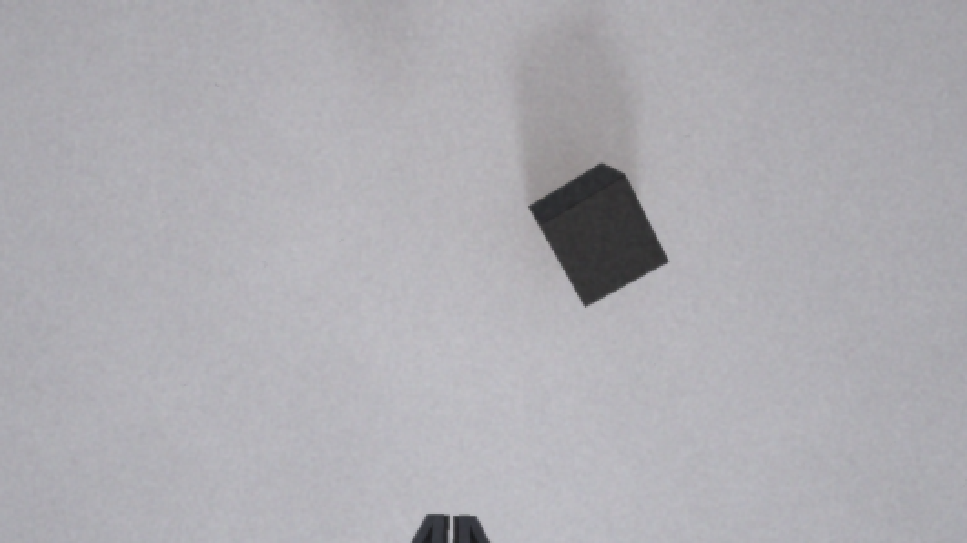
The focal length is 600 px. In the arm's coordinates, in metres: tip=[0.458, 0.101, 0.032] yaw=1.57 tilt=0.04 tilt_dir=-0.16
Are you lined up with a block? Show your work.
Block: at (598, 232)
Going straight down, the gripper lands at: (456, 388)
Error right in the picture ~ 0.030 m
Error up in the picture ~ 0.051 m
Picture right, in the arm's axes = (cos(yaw), sin(yaw)) = (cos(1.57), sin(1.57)) = (0.001, 1.000)
Picture up, in the arm's axes = (-sin(yaw), cos(yaw)) = (-1.000, 0.001)
Move = error right * picture right + error up * picture up = 0.030 * (0.001, 1.000) + 0.051 * (-1.000, 0.001) = (-0.051, 0.030) m
New position = tip + move = (0.458, 0.101) + (-0.051, 0.030) = (0.407, 0.131) m
Distance to move = sqrt((-0.051)**2 + 0.030**2) = 0.059 m
Lined up (within 0.02 m)? 0.059 >= 0.02, so no
